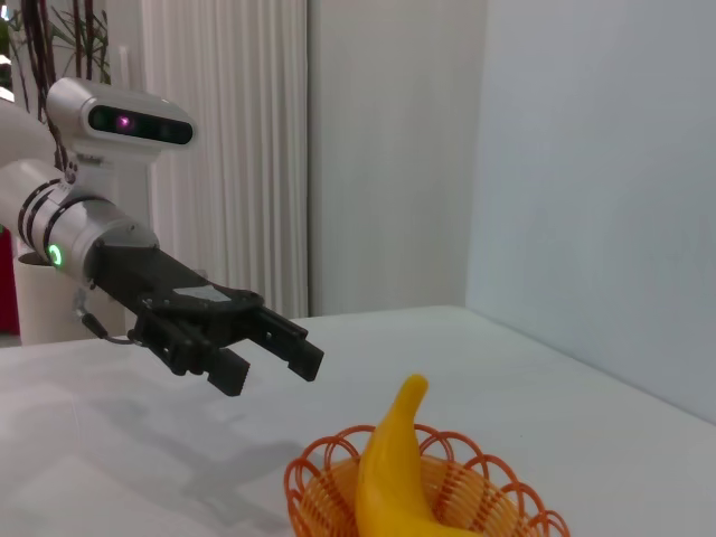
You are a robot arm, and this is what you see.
Is the surface at (238, 40) nearer to the point the photo was taken from than the surface at (396, 125)?
a) Yes
b) No
b
Quick one: the surface at (429, 176) nearer the lens than the surface at (309, 274)?
a) Yes
b) No
a
Estimate how far from the lens the surface at (443, 255) is.
a) 7909mm
b) 4166mm
c) 2195mm
d) 1156mm
d
